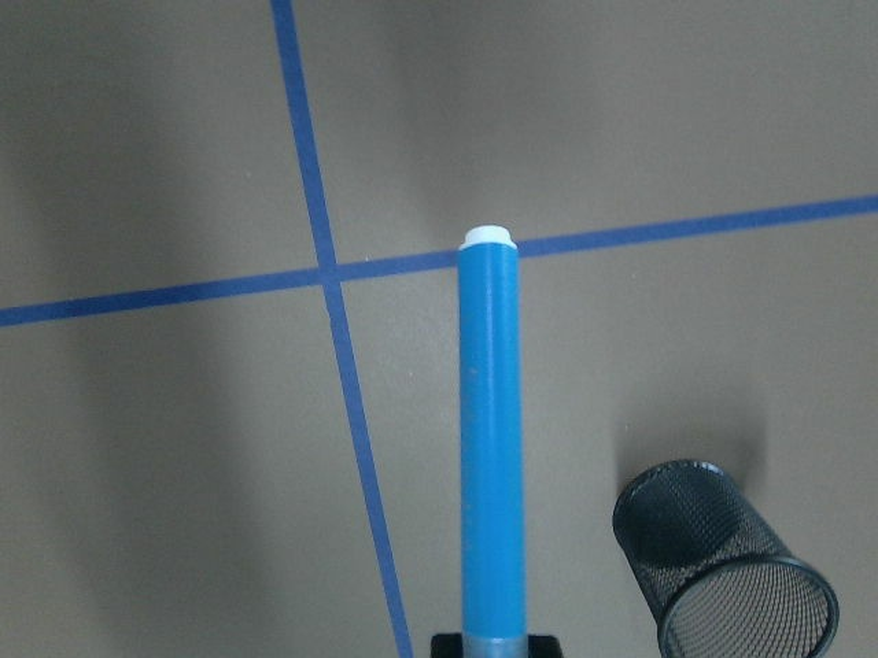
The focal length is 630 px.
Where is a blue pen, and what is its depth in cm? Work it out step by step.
Pixel: (491, 490)
Edges: (461, 443), (520, 441)
Size in pixels = sqrt((520 - 461)**2 + (443 - 441)**2) = 59 px
True size ~ 1.4 cm
Depth = focal length * true size / size in pixels = 630 * 1.4 / 59 = 14.9 cm
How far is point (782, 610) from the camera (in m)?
0.352
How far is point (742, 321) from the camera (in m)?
0.373
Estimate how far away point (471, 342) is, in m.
0.149
